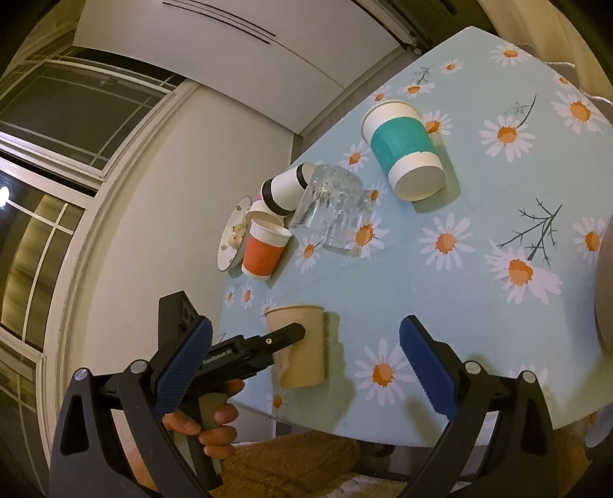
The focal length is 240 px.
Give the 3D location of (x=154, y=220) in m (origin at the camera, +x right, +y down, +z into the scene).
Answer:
(-0.599, -0.135, 0.805)

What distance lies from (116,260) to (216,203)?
529 mm

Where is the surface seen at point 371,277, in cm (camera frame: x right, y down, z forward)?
(7.3, 2.5, 24.8)

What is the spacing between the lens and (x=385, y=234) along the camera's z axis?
249mm

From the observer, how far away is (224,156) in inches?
45.48

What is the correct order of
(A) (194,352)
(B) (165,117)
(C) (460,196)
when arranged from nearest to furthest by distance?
(A) (194,352)
(C) (460,196)
(B) (165,117)

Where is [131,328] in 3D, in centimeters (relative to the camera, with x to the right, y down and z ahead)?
(-59.2, 25.3, 62.0)

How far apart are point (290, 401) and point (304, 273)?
7.45 inches

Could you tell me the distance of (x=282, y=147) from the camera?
59.33 inches

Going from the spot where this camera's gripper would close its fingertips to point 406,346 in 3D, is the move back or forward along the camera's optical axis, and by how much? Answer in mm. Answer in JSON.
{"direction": "back", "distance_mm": 26}

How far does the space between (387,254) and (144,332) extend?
0.81 meters

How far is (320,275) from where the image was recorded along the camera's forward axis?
319mm

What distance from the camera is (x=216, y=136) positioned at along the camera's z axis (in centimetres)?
116.4

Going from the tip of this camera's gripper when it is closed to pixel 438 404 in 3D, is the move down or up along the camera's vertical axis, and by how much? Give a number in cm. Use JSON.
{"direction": "down", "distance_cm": 2.0}

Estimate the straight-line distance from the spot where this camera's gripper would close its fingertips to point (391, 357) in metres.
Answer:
0.12

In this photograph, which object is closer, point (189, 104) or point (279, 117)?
point (189, 104)

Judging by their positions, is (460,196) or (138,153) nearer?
(460,196)

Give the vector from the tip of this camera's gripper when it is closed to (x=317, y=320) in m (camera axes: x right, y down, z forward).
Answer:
(0.015, 0.036, 0.125)

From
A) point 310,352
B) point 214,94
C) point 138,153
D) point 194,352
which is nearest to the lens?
point 194,352

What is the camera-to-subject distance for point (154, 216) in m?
0.81

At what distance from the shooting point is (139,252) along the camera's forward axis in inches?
28.67

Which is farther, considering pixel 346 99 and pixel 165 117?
pixel 346 99

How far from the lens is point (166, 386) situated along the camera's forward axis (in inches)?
2.47

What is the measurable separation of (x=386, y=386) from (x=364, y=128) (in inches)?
10.46

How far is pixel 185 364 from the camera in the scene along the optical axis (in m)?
0.08

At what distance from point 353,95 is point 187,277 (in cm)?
144.5

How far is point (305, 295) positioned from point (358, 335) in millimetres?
115
